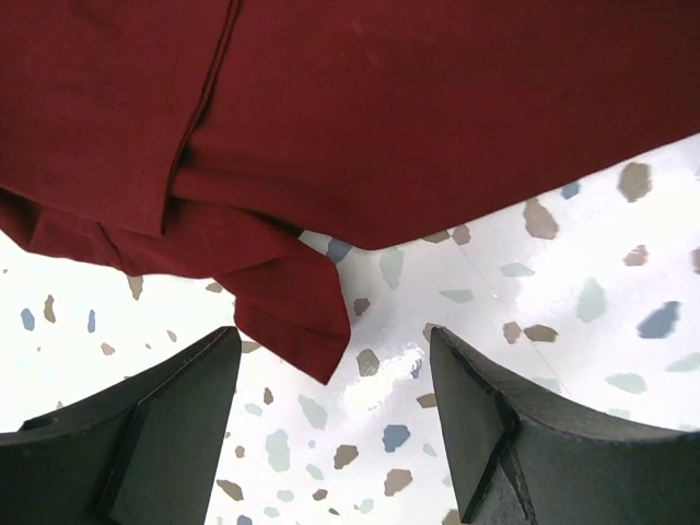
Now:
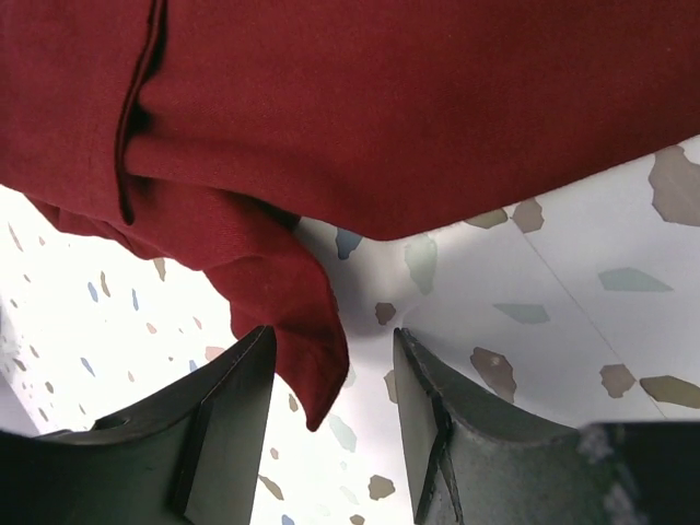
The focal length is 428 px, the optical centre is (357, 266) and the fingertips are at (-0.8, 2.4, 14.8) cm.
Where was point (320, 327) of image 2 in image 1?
[326, 315]
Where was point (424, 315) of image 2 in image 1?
[393, 304]
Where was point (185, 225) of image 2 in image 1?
[207, 239]
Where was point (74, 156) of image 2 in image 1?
[121, 180]
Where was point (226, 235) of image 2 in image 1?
[248, 246]
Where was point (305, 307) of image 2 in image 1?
[314, 300]
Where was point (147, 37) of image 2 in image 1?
[200, 98]
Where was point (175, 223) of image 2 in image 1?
[196, 238]
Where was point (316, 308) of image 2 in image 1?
[324, 301]
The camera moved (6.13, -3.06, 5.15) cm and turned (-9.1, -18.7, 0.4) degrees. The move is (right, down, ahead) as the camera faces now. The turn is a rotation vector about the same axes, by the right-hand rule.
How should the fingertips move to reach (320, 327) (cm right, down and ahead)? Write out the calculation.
In image 1: (326, 315)
Lens distortion: small
Without the rotation = (326, 315) rotated by (9.1, 18.7, -0.4) degrees = (468, 246)
Disparity in x = 468 - 320 = 148 px
Pixels from centre = 468 - 357 = 111 px
Depth = (focal length * move right - pixels from centre * move ahead) / disparity = (428 * 6.13 - 111 * 5.15) / 148 = (2623.64 - 571.65) / 148 = 2051.99 / 148 = 13.9 cm
Right of the camera = (x - centre x) * depth / focal length = (320 - 357) * 13.9 / 428 = -1.2 cm
Down from the camera = (y - centre y) * depth / focal length = (327 - 266) * 13.9 / 428 = 2.0 cm
From the fingertips = (right, down, depth) - fingertips = (-1.2, 2.0, 13.9) - (-0.8, 2.4, 14.8) = (-0.4, -0.4, -0.9) cm
Between the fingers? yes
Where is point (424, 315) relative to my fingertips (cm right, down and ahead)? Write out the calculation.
In image 1: (393, 304)
Lens distortion: small
Without the rotation = (393, 304) rotated by (9.1, 18.7, -0.4) degrees = (543, 235)
Disparity in x = 543 - 424 = 119 px
Pixels from centre = 543 - 357 = 186 px
Depth = (focal length * move right - pixels from centre * move ahead) / disparity = (428 * 6.13 - 186 * 5.15) / 119 = (2623.64 - 957.9) / 119 = 1665.74 / 119 = 14.0 cm
Right of the camera = (x - centre x) * depth / focal length = (424 - 357) * 14.0 / 428 = 2.2 cm
Down from the camera = (y - centre y) * depth / focal length = (315 - 266) * 14.0 / 428 = 1.6 cm
From the fingertips = (right, down, depth) - fingertips = (2.2, 1.6, 14.0) - (-0.8, 2.4, 14.8) = (3.0, -0.8, -0.8) cm
Between the fingers? maybe
